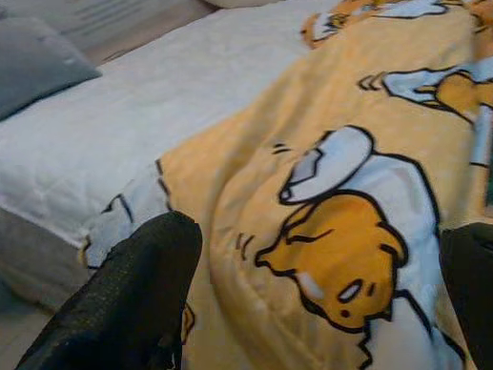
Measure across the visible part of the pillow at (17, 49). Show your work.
True size ≈ 23.4 cm
Opposite edges: (4, 19), (39, 97)
Size in the image = √((39 - 4)² + (97 - 19)²) = 85 px
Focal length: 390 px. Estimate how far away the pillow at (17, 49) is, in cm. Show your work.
Distance = focal length · true size / size in the image = 390 · 23.4 / 85 = 107.4 cm
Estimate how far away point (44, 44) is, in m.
1.048
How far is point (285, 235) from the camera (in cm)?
39.6
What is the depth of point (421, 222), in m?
0.313
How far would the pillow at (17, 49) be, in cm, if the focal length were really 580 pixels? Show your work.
Distance = focal length · true size / size in the image = 580 · 23.4 / 85 = 159.7 cm
